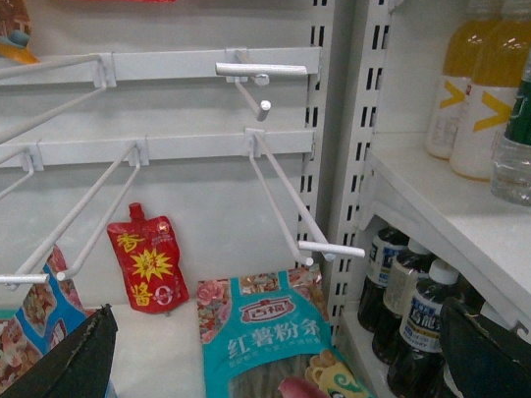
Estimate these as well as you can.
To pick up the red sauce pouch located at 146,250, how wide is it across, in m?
~0.090 m

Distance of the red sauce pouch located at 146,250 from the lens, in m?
~0.582 m

